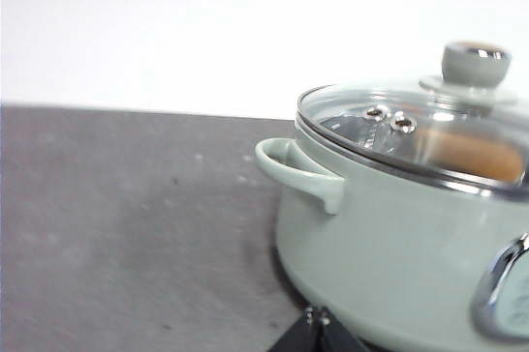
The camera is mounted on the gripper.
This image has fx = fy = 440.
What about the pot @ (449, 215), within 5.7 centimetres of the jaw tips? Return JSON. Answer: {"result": false}
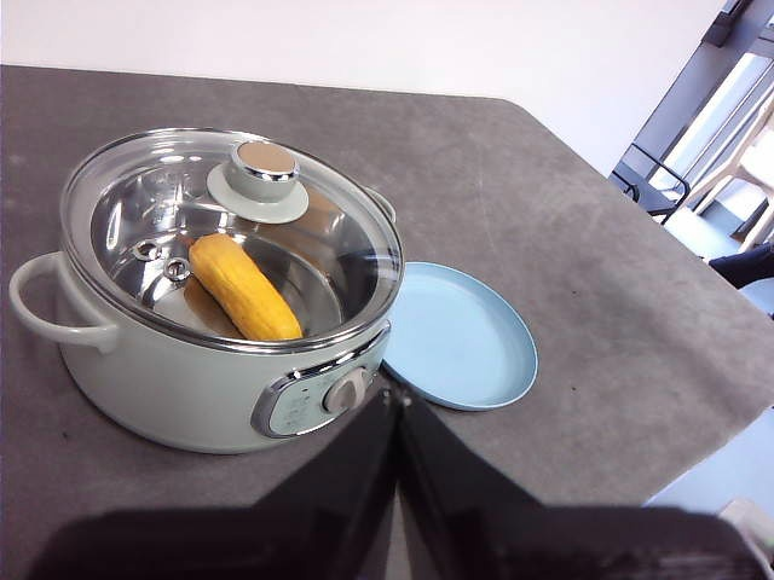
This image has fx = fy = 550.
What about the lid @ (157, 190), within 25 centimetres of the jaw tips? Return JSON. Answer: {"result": false}
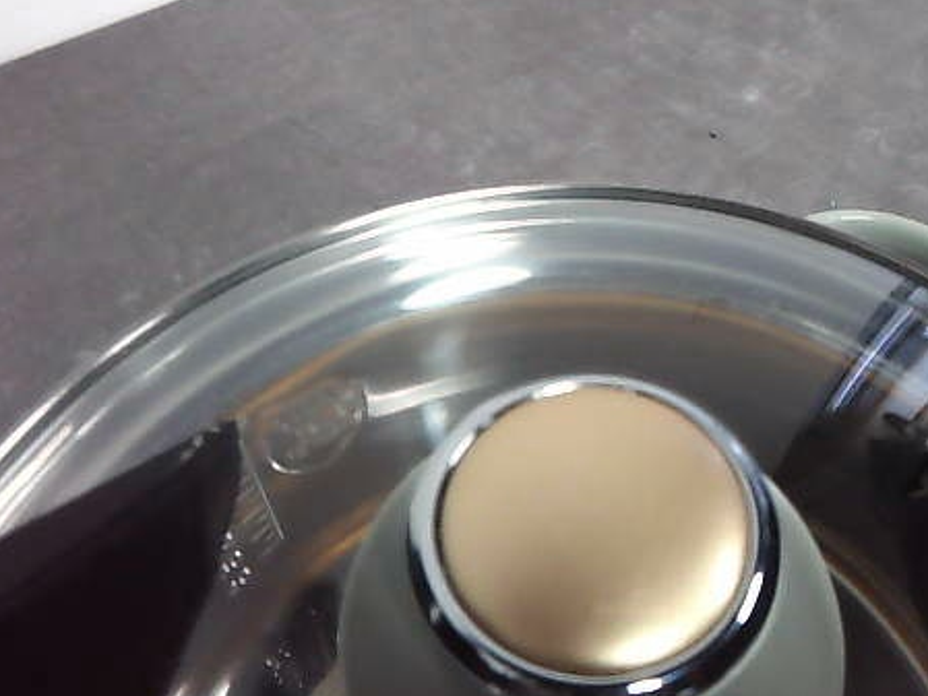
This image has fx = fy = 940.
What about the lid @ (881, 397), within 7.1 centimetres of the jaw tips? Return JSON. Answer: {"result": false}
